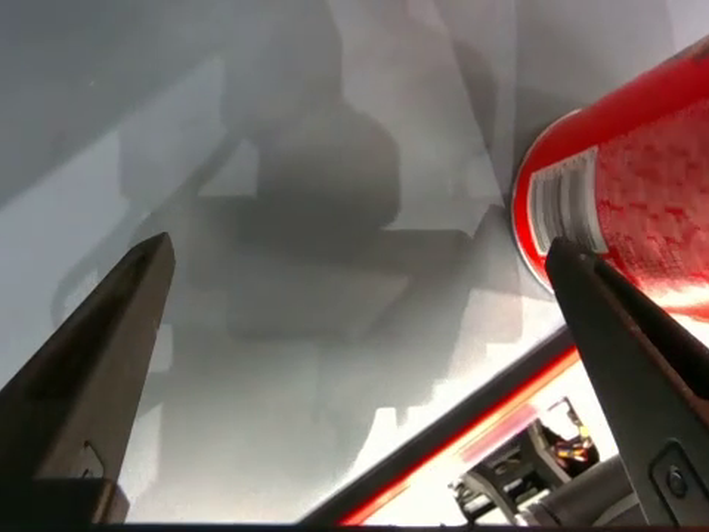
pixel 305,389 distance from viewpoint (centimetres) = 16.0
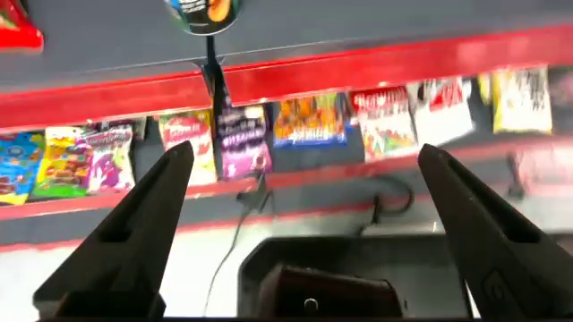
pixel 139,75 distance from viewpoint (centimetres) = 26.2
